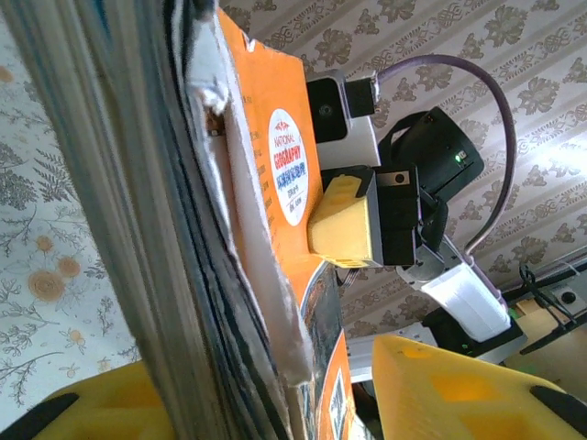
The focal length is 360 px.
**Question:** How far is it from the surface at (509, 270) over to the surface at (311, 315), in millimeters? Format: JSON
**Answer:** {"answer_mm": 749}

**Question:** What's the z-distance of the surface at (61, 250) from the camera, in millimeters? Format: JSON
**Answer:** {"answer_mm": 443}

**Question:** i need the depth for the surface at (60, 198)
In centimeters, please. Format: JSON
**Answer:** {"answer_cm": 48.4}

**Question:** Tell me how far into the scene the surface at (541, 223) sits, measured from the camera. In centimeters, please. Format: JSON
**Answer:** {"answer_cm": 71.5}

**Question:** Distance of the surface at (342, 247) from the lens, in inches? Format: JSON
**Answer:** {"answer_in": 6.7}

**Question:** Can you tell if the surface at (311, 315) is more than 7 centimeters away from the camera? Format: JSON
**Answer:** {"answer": true}

